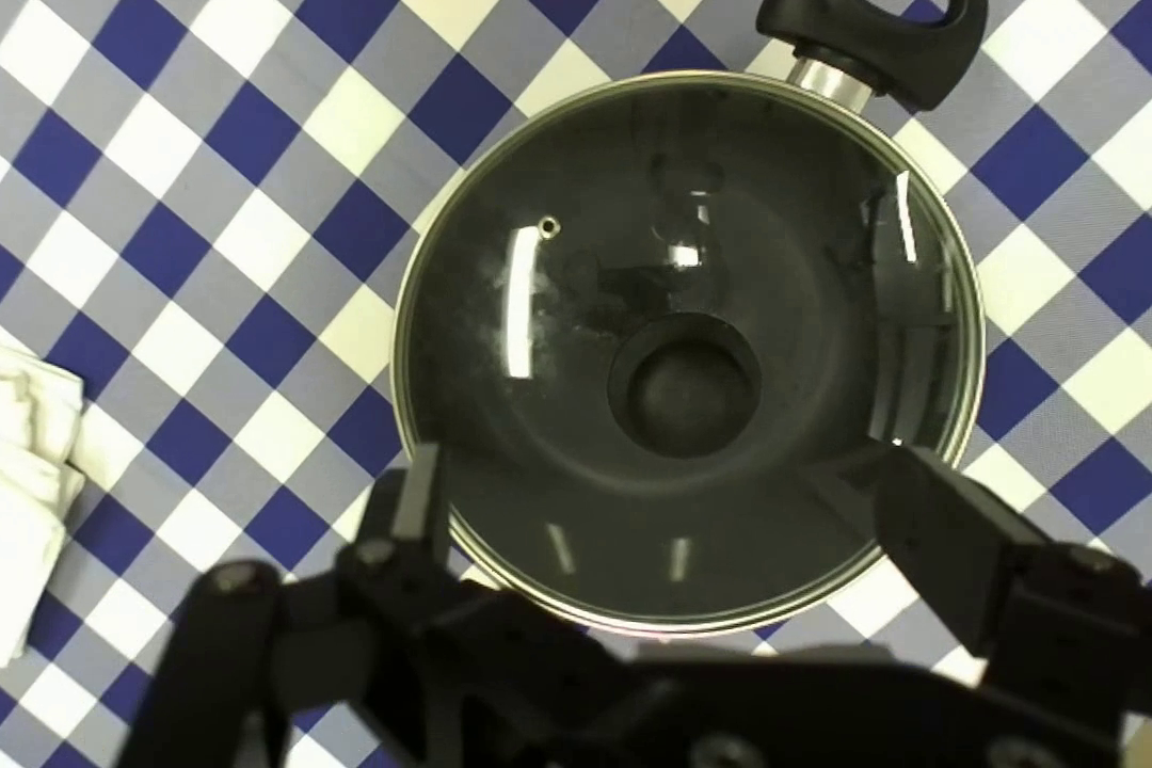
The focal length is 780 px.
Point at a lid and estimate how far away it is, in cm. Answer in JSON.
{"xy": [646, 382], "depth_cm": 28.6}
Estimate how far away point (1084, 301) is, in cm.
41.2
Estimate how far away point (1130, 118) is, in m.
0.390
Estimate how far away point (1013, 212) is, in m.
0.406
